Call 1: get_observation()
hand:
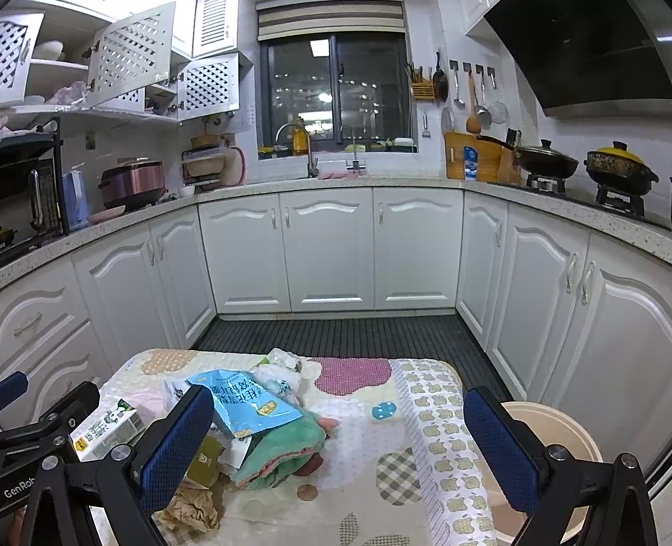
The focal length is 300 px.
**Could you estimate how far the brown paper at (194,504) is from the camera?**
18.9 centimetres.

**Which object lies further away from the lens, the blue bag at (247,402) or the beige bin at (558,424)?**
The beige bin.

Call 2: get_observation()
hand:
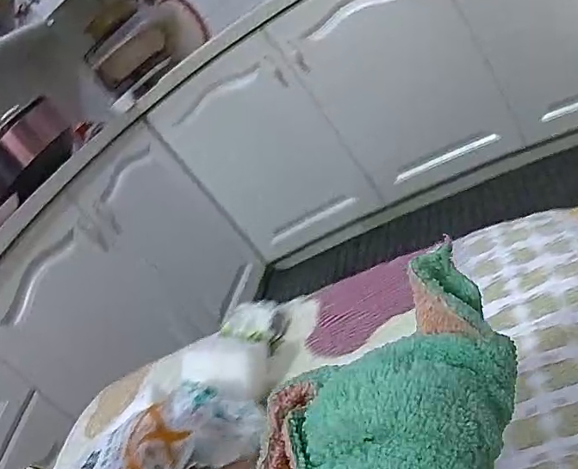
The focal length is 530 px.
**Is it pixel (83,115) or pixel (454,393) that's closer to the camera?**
Pixel (454,393).

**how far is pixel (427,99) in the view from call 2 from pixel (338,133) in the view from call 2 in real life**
27.3 centimetres.

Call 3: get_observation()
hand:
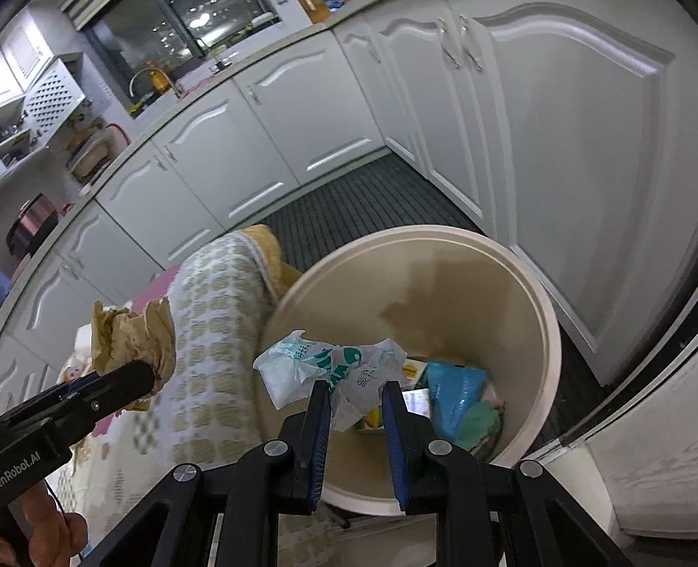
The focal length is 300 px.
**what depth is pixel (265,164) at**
133.5 centimetres.

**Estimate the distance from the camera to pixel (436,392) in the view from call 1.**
36.9 centimetres.

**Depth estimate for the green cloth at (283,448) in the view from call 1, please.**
23.9 centimetres.

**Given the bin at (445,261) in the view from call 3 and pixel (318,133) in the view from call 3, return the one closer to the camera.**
The bin at (445,261) in the view from call 3.

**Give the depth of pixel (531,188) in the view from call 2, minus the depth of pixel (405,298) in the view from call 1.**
-28.6 centimetres.

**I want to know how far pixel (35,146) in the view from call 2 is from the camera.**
132.5 centimetres.

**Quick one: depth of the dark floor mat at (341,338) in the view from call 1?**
147.4 centimetres.

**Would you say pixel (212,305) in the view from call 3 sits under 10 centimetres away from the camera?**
No.

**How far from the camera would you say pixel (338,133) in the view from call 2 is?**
152.5 centimetres.

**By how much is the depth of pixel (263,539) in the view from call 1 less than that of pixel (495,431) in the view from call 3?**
15.0 centimetres.

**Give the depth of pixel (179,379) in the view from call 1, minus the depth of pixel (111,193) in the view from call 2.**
-94.8 centimetres.

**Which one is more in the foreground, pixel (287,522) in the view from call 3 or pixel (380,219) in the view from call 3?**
Pixel (287,522) in the view from call 3.

